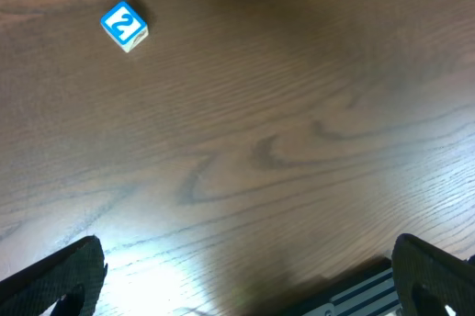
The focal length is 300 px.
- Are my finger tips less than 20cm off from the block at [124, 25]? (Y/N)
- N
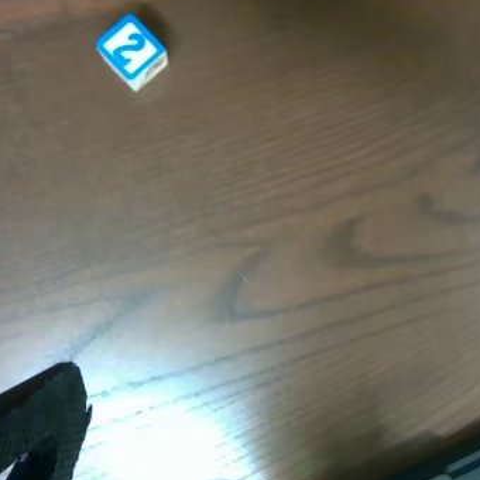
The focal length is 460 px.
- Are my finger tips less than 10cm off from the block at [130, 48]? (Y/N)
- N
